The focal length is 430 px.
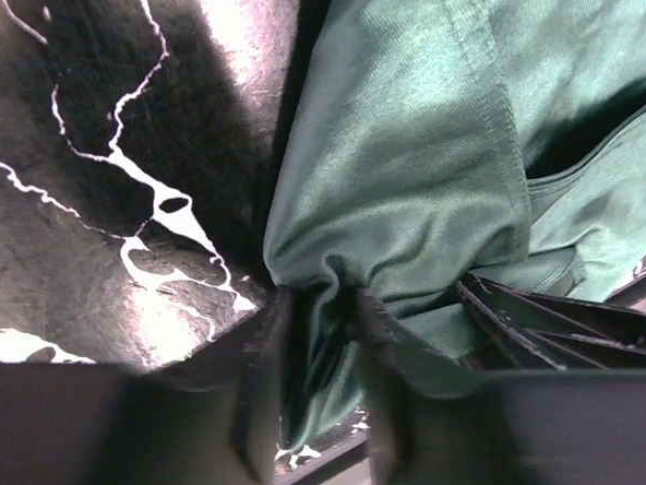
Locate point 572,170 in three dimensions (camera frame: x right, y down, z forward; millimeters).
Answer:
(101, -29, 169)

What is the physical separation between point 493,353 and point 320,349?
0.256 feet

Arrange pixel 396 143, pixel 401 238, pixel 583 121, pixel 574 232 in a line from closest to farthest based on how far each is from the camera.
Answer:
pixel 396 143
pixel 401 238
pixel 583 121
pixel 574 232

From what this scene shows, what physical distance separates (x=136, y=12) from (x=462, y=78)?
8.3 cm

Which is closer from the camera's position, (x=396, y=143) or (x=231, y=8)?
(x=231, y=8)

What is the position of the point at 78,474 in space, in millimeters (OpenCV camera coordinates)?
(-17, 16, 29)

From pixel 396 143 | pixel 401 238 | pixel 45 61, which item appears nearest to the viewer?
pixel 45 61

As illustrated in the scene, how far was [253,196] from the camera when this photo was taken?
0.122 meters

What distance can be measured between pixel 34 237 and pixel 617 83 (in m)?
0.201

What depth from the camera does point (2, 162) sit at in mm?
89

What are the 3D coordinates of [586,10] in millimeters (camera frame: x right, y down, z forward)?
(84, -74, 132)

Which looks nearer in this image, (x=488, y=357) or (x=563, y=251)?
(x=488, y=357)

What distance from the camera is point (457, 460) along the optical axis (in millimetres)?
48

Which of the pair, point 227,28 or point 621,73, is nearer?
point 227,28

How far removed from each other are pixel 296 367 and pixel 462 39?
0.106 meters

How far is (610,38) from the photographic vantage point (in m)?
0.145

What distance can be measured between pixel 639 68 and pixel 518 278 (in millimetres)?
96

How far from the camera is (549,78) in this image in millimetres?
143

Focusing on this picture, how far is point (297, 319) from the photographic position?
0.136 metres

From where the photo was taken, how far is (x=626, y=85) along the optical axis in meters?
0.164

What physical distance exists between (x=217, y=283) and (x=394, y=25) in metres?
0.090

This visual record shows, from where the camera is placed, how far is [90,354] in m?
0.131

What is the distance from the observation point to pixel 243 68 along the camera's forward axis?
9.9 centimetres
